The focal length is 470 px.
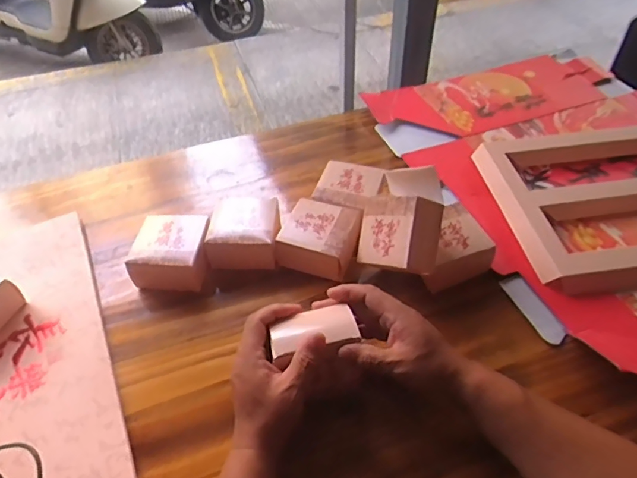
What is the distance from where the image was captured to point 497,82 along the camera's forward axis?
914 mm

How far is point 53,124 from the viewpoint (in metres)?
2.423

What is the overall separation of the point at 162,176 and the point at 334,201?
0.989ft

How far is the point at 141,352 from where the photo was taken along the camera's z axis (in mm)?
563

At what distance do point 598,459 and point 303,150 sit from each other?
0.588 metres

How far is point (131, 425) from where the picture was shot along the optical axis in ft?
1.654

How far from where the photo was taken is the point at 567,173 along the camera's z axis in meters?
0.731

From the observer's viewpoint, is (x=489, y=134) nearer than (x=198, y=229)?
No

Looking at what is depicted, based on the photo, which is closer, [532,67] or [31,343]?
[31,343]

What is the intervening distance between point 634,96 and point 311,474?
2.710ft

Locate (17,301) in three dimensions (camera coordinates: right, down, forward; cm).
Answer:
(-38.1, 7.9, 59.5)

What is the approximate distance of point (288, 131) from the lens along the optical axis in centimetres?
85.0

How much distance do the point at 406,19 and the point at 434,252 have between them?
0.905m

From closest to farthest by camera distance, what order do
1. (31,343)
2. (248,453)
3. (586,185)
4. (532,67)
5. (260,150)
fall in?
(248,453) < (31,343) < (586,185) < (260,150) < (532,67)

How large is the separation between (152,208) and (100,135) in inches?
73.32

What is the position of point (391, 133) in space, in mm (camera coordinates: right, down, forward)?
(129, -186, 828)

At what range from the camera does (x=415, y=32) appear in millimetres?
1234

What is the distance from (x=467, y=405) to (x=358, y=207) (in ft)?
0.953

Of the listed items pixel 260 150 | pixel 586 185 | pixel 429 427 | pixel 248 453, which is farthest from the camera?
pixel 260 150

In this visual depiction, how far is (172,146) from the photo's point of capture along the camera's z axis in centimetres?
226.4

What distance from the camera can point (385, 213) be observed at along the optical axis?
0.572 m

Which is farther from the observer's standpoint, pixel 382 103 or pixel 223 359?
pixel 382 103

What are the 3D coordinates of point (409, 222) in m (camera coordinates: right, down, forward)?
(0.103, -0.019, 0.532)
